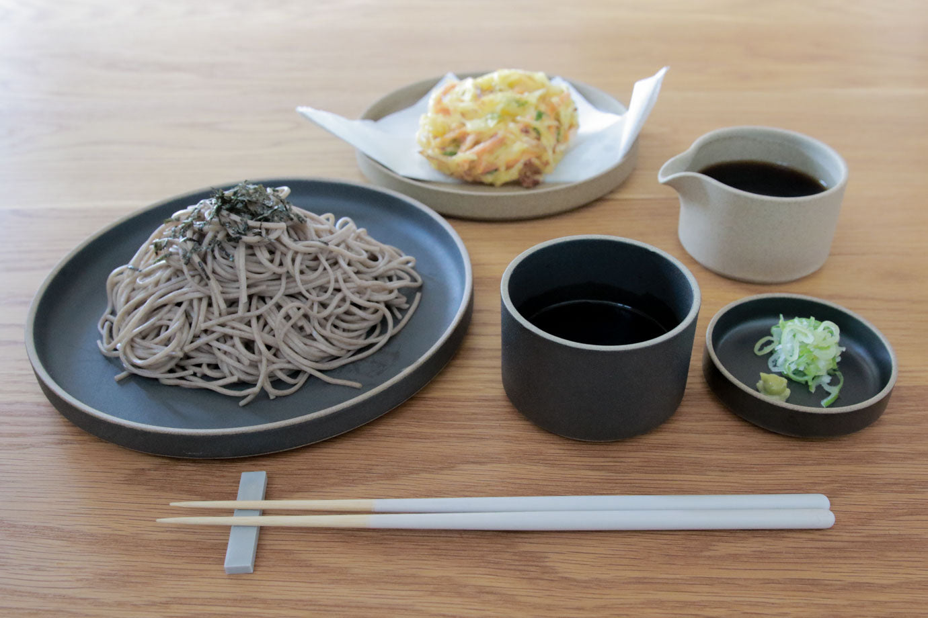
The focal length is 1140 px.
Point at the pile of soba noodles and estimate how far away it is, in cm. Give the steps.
Location: (254, 297)
Edges: (104, 313), (421, 280)
Size in the image = √((421 − 104)² + (313 − 280)²) = 319 px
Actual size ≈ 14.3 cm
Depth = focal length × actual size / size in the image = 1140 × 14.3 / 319 = 51.1 cm
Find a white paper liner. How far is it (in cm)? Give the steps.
Location: (574, 164)
Edges: (302, 114), (639, 131)
Size in the image = √((639 − 302)² + (131 − 114)²) = 337 px
Actual size ≈ 18.6 cm
Depth = focal length × actual size / size in the image = 1140 × 18.6 / 337 = 62.9 cm
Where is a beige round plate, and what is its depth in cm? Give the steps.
Location: (493, 195)
Edges: (357, 161), (622, 181)
Size in the image = √((622 − 357)² + (181 − 161)²) = 266 px
Actual size ≈ 13.9 cm
Depth = focal length × actual size / size in the image = 1140 × 13.9 / 266 = 59.6 cm
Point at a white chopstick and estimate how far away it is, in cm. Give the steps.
Location: (551, 518)
Edges: (161, 522), (833, 518)
Size in the image = √((833 − 161)² + (522 − 518)²) = 672 px
Actual size ≈ 25.3 cm
Depth = focal length × actual size / size in the image = 1140 × 25.3 / 672 = 42.9 cm
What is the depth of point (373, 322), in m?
0.515
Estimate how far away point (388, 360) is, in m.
0.497
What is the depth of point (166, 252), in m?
0.512
